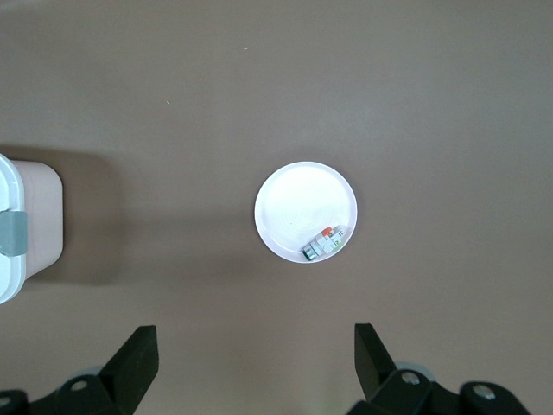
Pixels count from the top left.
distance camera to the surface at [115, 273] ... 640 millimetres
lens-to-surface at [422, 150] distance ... 598 millimetres
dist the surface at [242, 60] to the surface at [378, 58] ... 238 millimetres
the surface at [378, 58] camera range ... 581 millimetres
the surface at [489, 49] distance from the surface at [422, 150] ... 202 millimetres
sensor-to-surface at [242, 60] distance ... 586 millimetres
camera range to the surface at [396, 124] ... 594 millimetres
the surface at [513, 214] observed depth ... 609 millimetres
